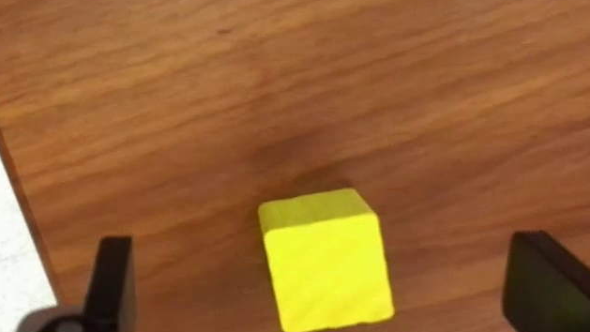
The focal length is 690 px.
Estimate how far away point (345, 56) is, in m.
0.192
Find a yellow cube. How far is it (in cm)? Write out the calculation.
Pixel: (322, 233)
Opposite edges: (270, 270), (383, 251)
Size in pixels = sqrt((383 - 270)**2 + (270 - 251)**2) = 115 px
Real size ~ 2.7 cm
Distance = focal length * real size / size in pixels = 690 * 2.7 / 115 = 16.2 cm
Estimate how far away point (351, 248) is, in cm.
16.4
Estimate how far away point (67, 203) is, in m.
0.201
